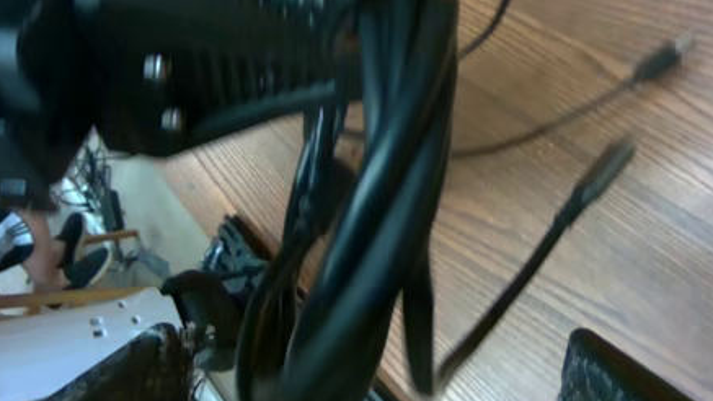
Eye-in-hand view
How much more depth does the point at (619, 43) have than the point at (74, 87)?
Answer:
The point at (619, 43) is farther by 26.6 centimetres.
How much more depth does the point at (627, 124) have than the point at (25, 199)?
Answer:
The point at (627, 124) is farther by 24.8 centimetres.
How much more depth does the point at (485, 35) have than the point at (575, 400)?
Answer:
The point at (485, 35) is farther by 38.5 centimetres.
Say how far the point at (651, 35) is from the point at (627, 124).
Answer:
~7.1 centimetres
